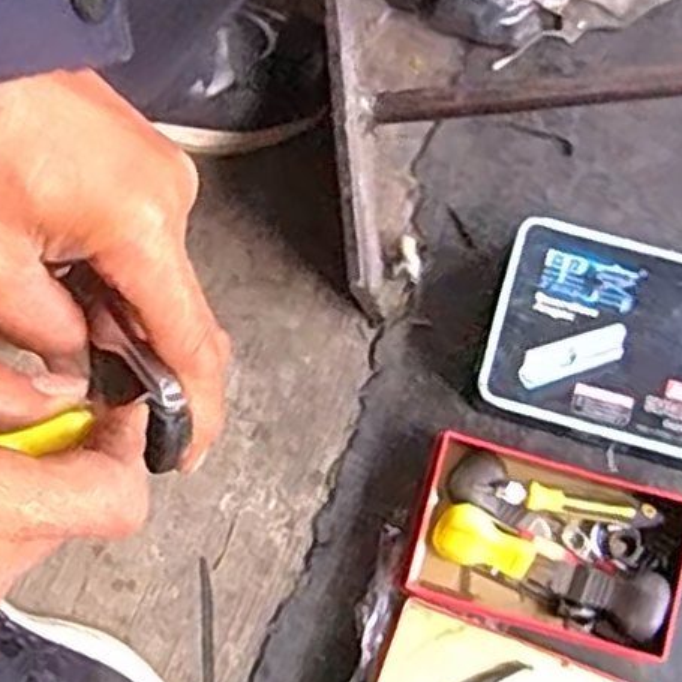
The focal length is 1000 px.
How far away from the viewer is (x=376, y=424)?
23.76 inches

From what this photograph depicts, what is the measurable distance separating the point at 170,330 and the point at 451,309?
33.4 cm

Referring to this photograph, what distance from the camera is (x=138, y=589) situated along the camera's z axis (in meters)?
0.592

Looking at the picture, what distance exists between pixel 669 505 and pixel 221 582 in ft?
0.870

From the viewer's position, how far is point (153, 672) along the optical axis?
0.570 m

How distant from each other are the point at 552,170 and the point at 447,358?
13.6 centimetres

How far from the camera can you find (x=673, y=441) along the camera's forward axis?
1.806ft

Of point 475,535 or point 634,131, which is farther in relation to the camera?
point 634,131

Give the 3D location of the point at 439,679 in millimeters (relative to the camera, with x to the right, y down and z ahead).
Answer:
(56, 191, 553)

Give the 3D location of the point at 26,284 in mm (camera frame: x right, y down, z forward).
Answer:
(-93, -17, 297)

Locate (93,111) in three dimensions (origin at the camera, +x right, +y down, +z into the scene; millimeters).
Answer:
(-70, -65, 285)

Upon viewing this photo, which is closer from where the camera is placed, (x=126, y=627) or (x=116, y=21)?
(x=116, y=21)

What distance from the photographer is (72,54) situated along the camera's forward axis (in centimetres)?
29.7

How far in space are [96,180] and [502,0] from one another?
40.0cm

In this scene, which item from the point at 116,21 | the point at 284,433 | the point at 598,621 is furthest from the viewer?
the point at 284,433

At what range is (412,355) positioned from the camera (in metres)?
0.608

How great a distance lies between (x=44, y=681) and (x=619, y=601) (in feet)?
1.027

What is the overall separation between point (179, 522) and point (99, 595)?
0.063 metres

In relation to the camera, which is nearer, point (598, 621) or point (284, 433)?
point (598, 621)

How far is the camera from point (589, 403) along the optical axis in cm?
55.6

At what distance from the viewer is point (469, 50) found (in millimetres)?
646

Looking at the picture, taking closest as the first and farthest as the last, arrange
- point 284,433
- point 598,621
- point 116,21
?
1. point 116,21
2. point 598,621
3. point 284,433

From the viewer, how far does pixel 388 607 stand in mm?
561
